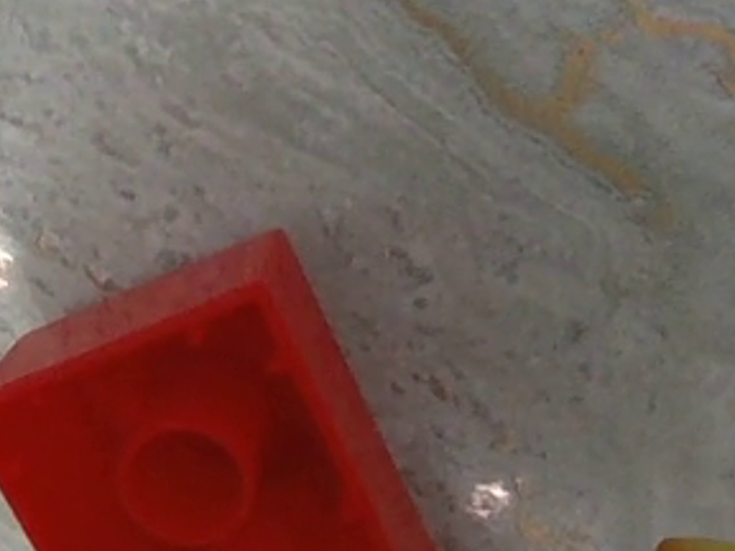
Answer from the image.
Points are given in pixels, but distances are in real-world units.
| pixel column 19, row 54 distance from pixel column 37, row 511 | 5 cm |
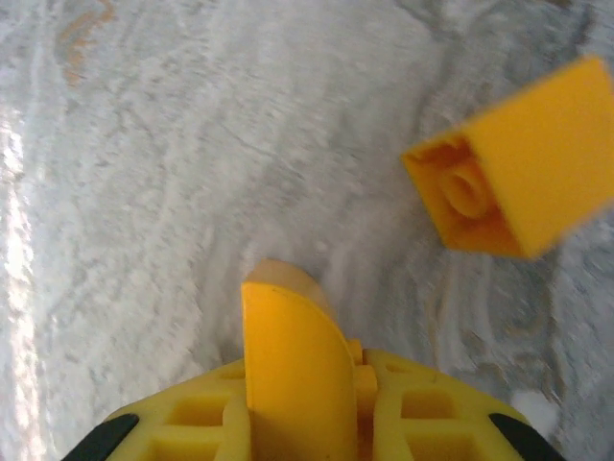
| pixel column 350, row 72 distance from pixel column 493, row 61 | 5 cm |
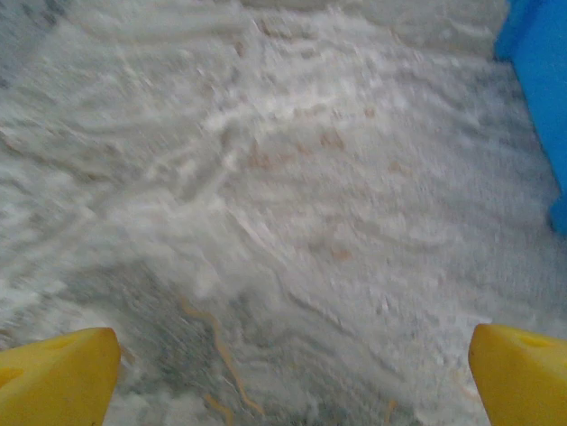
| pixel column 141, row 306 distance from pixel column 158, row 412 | 5 cm |
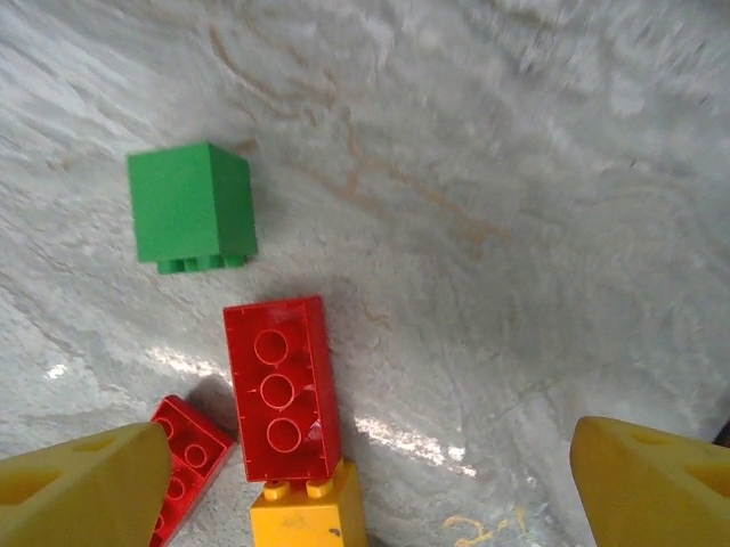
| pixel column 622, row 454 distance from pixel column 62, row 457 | 10 cm |
